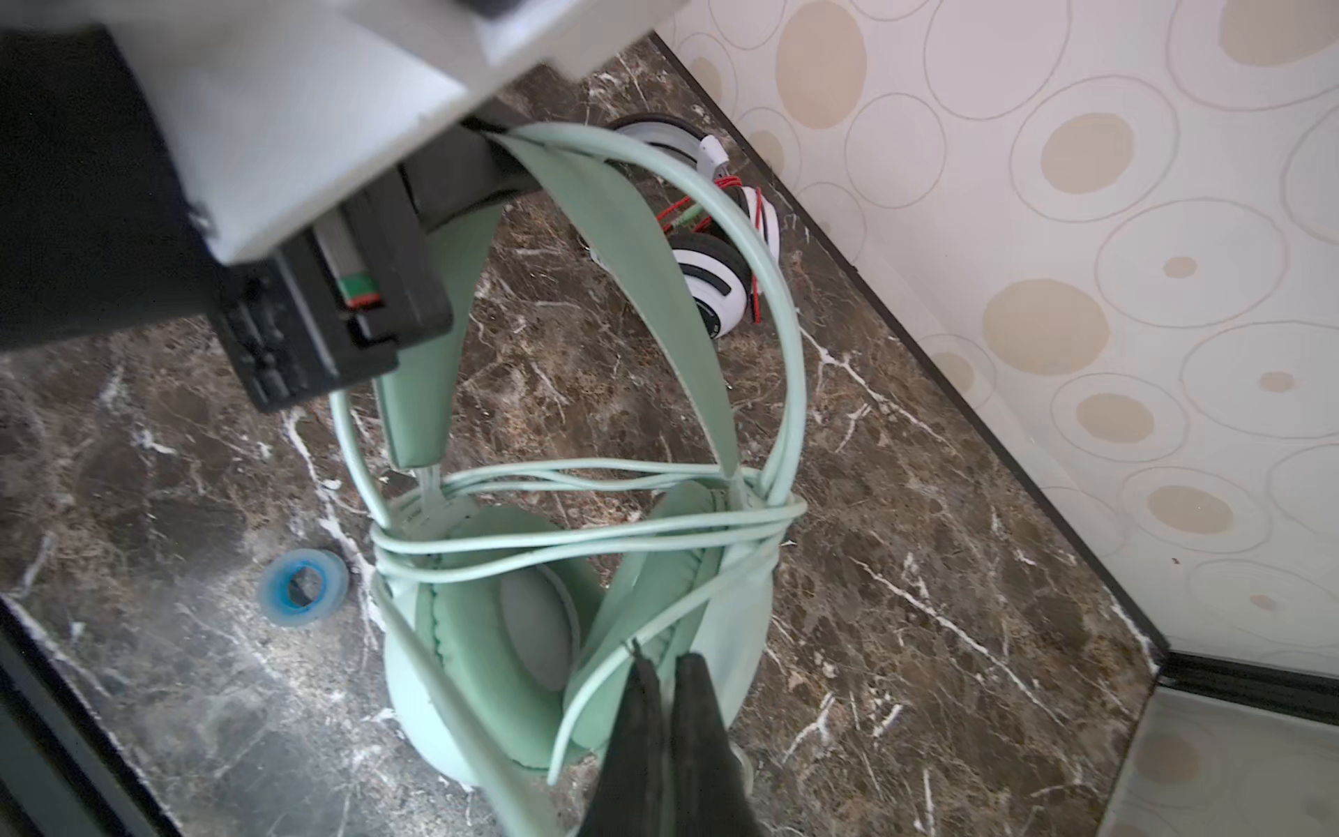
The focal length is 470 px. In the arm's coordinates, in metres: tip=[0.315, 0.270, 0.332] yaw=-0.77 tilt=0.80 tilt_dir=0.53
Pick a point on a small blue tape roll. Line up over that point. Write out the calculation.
Small blue tape roll: pixel (290, 614)
Where the gripper would land: (563, 594)
Gap right in the picture ≈ -0.186 m
Gap up in the picture ≈ -0.008 m
Picture right, in the arm's axes = (cos(yaw), sin(yaw)) = (cos(-0.77), sin(-0.77)) = (0.718, -0.696)
Picture up, in the arm's axes = (-sin(yaw), cos(yaw)) = (0.696, 0.718)
Move = gap right × picture right + gap up × picture up = -0.186 × (0.718, -0.696) + (-0.008) × (0.696, 0.718) = (-0.139, 0.124) m
New position = tip + move = (0.315, 0.270) + (-0.139, 0.124) = (0.176, 0.394) m
Length of the move = √((-0.139)² + 0.124²) = 0.186 m
Already lined up (within 0.02 m)? 0.186 ≥ 0.02, so no
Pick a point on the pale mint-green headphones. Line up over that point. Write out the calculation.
Pale mint-green headphones: pixel (453, 547)
Where the gripper would land: (563, 594)
Gap right in the picture ≈ -0.056 m
Gap up in the picture ≈ 0.028 m
Picture right, in the arm's axes = (cos(yaw), sin(yaw)) = (cos(-0.77), sin(-0.77)) = (0.718, -0.696)
Picture up, in the arm's axes = (-sin(yaw), cos(yaw)) = (0.696, 0.718)
Move = gap right × picture right + gap up × picture up = -0.056 × (0.718, -0.696) + 0.028 × (0.696, 0.718) = (-0.021, 0.059) m
New position = tip + move = (0.315, 0.270) + (-0.021, 0.059) = (0.294, 0.329) m
Length of the move = √((-0.021)² + 0.059²) = 0.063 m
Already lined up (within 0.02 m)? 0.063 ≥ 0.02, so no
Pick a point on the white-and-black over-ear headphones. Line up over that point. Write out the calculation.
White-and-black over-ear headphones: pixel (718, 274)
Where the gripper would land: (563, 594)
Gap right in the picture ≈ 0.105 m
Gap up in the picture ≈ 0.235 m
Picture right, in the arm's axes = (cos(yaw), sin(yaw)) = (cos(-0.77), sin(-0.77)) = (0.718, -0.696)
Picture up, in the arm's axes = (-sin(yaw), cos(yaw)) = (0.696, 0.718)
Move = gap right × picture right + gap up × picture up = 0.105 × (0.718, -0.696) + 0.235 × (0.696, 0.718) = (0.239, 0.096) m
New position = tip + move = (0.315, 0.270) + (0.239, 0.096) = (0.554, 0.366) m
Length of the move = √(0.239² + 0.096²) = 0.258 m
Already lined up (within 0.02 m)? 0.258 ≥ 0.02, so no
